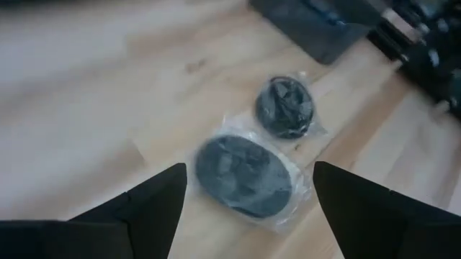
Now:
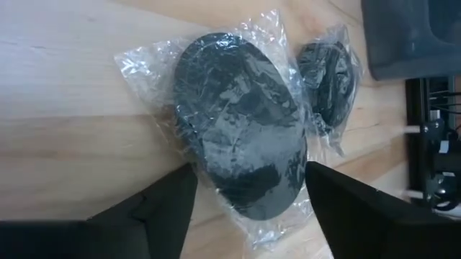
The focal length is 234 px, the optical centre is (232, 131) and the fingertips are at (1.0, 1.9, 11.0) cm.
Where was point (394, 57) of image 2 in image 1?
[327, 46]
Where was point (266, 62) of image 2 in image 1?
[234, 140]
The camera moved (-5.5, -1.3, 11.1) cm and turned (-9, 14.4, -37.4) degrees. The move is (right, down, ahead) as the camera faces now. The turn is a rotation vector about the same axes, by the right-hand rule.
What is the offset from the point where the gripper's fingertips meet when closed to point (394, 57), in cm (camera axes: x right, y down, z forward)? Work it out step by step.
Same point in image 1: (327, 46)
Lens distortion: small
Without the rotation = (327, 46) rotated by (9, -14.4, 37.4) degrees = (311, 70)
Disparity in x = 311 - 394 = -83 px
Pixels from centre = 311 - 232 = 79 px
Depth = (focal length × move right - pixels from centre × move ahead) / disparity = (234 × (-5.5) - 79 × 11.1) / (-83) = (-1287 - 876.9) / (-83) = -2163.9 / (-83) = 26.1 cm
Right of the camera ≈ 18.4 cm
Down from the camera ≈ -8.4 cm
Offset = (right, down, depth) - fingertips = (18.4, -8.4, 26.1) - (1.0, 1.9, 11.0) = (17.4, -10.3, 15.1) cm
Would closing now pinch that exact spot? no
